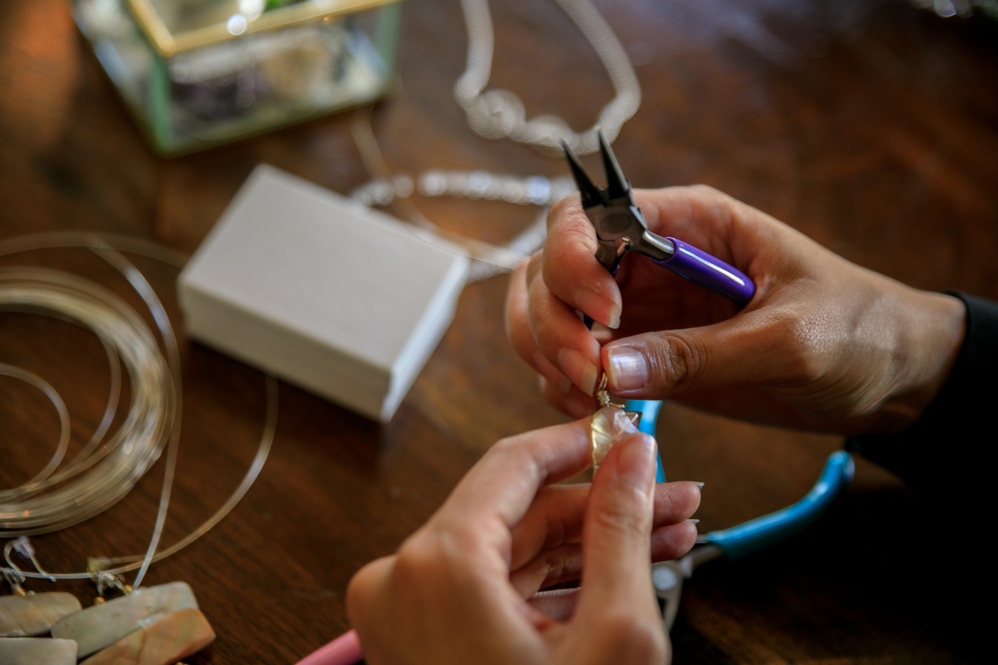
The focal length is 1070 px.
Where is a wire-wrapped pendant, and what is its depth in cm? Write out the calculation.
Position in the image: (609, 425)
Edge pixels: (594, 477), (606, 375)
Size in pixels = sqrt((606 - 594)**2 + (477 - 375)**2) = 103 px
Actual size ~ 3.0 cm
Depth = focal length * actual size / size in pixels = 1070 * 3.0 / 103 = 31.2 cm
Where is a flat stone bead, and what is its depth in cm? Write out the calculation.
Position in the image: (123, 616)
Edge pixels: (53, 636), (193, 591)
Size in pixels = sqrt((193 - 53)**2 + (636 - 591)**2) = 147 px
Actual size ~ 4.5 cm
Depth = focal length * actual size / size in pixels = 1070 * 4.5 / 147 = 32.8 cm
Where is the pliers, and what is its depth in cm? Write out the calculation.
Position in the image: (640, 239)
Edge pixels: (562, 145), (743, 305)
Size in pixels = sqrt((743 - 562)**2 + (305 - 145)**2) = 242 px
Actual size ~ 7.1 cm
Depth = focal length * actual size / size in pixels = 1070 * 7.1 / 242 = 31.4 cm
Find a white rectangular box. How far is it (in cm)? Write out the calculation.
Position in the image: (322, 292)
Edge pixels: (199, 248), (442, 334)
Size in pixels = sqrt((442 - 199)**2 + (334 - 248)**2) = 258 px
Actual size ~ 9.4 cm
Depth = focal length * actual size / size in pixels = 1070 * 9.4 / 258 = 39.0 cm
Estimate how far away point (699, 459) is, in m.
0.391
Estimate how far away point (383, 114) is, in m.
0.485
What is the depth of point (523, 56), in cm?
52.0
